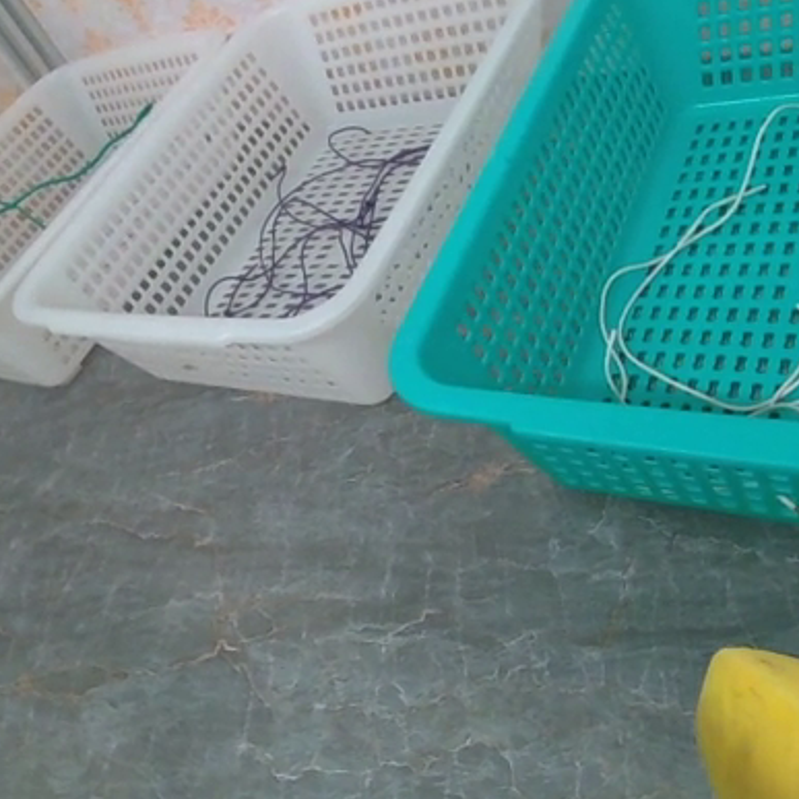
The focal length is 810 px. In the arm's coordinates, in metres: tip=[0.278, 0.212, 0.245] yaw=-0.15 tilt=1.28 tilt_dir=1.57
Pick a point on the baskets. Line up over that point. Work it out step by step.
Baskets: pixel (496, 308)
Where the gripper would land: below the image
Error right in the image ≈ 0.004 m
Error up in the image ≈ 0.231 m
Image right, in the arm's axes = (cos(yaw), sin(yaw)) = (cos(-0.15), sin(-0.15)) = (0.989, -0.149)
Image up, in the arm's axes = (-sin(yaw), cos(yaw)) = (0.149, 0.989)
Move = error right × image right + error up × image up = 0.004 × (0.989, -0.149) + 0.231 × (0.149, 0.989) = (0.038, 0.228) m
Target = tip + move = (0.278, 0.212) + (0.038, 0.228) = (0.316, 0.440) m
Length of the move = √(0.038² + 0.228²) = 0.231 m
Already lined up (within 0.02 m)? 0.231 ≥ 0.02, so no
